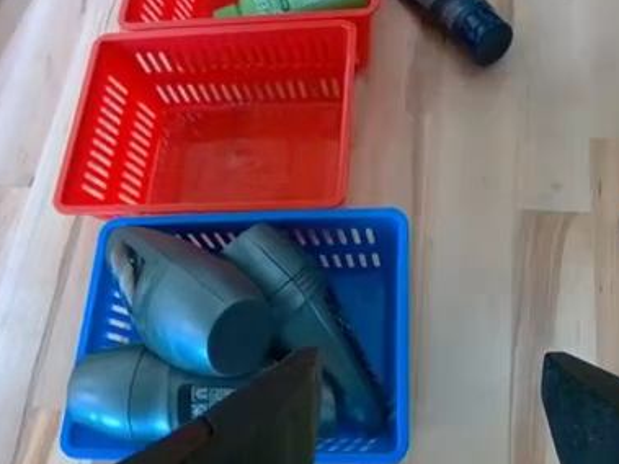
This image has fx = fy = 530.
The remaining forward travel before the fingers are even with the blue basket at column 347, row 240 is 17.3 cm.
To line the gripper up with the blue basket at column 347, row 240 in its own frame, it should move 3.1 cm left and 2.1 cm down.
